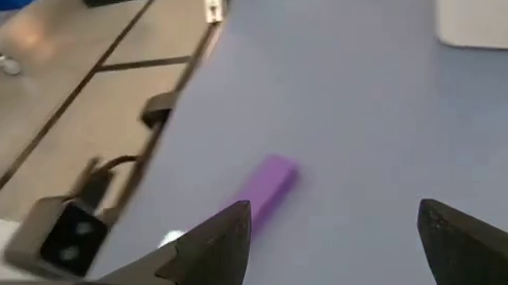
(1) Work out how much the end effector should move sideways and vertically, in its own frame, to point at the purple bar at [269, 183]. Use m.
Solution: Aligning the claw with the purple bar at [269, 183] in the gripper's frame takes 0.032 m to the left and 0.041 m down.
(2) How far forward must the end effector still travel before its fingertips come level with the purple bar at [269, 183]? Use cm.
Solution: I'd say 11.0 cm.
